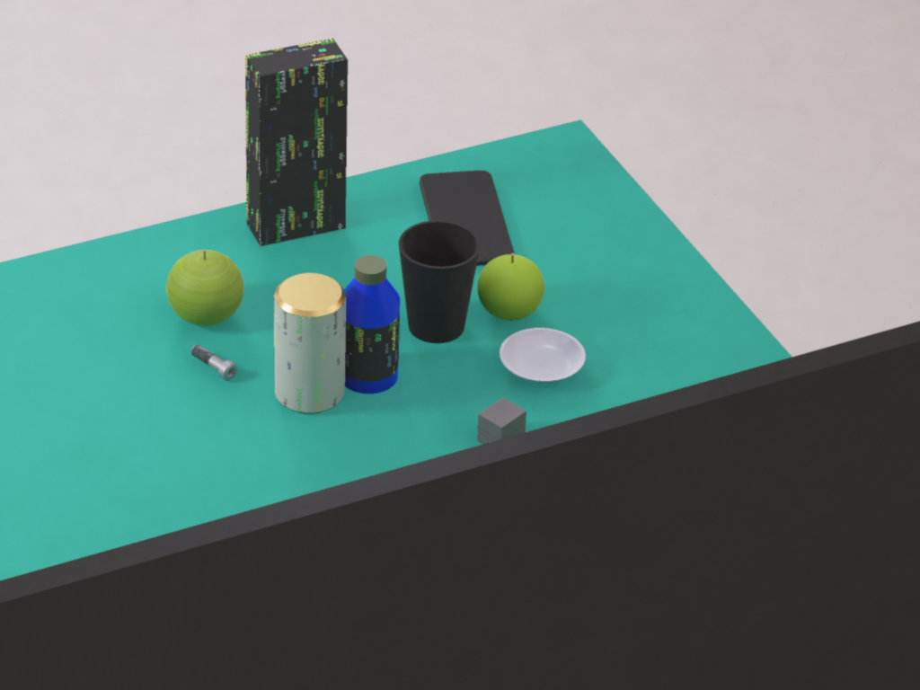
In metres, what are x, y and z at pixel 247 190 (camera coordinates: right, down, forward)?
(-0.213, -0.155, 3.313)

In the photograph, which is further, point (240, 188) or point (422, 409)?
point (240, 188)

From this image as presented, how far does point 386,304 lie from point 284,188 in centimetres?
25.6

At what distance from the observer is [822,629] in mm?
2468

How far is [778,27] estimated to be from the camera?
5.243 metres

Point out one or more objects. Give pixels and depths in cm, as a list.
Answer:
- bottle [371,328]: 308.5 cm
- bolt [216,362]: 314.1 cm

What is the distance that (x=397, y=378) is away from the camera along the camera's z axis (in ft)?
10.339

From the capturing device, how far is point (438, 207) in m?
3.363

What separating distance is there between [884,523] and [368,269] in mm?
781

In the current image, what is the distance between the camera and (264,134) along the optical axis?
3232 millimetres

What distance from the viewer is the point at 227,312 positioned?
3.182 metres

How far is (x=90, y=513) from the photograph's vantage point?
9.788 feet

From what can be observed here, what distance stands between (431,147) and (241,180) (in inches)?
11.68

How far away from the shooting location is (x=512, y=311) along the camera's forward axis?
10.499 feet

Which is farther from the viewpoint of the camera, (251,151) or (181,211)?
(181,211)

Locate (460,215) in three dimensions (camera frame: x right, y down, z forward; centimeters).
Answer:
(0.0, -13.2, 335.4)

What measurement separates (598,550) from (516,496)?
0.327 ft
